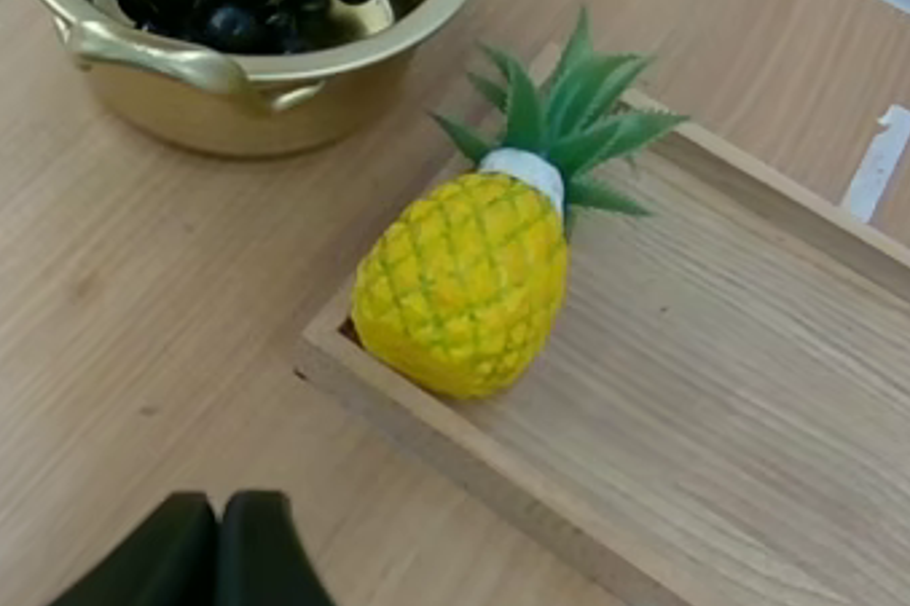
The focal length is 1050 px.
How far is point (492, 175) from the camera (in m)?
0.32
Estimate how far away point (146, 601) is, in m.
0.09
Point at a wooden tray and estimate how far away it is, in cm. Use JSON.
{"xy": [905, 510], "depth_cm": 32.7}
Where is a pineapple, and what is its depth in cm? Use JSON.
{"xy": [463, 282], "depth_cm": 28.8}
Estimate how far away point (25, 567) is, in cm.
29.9
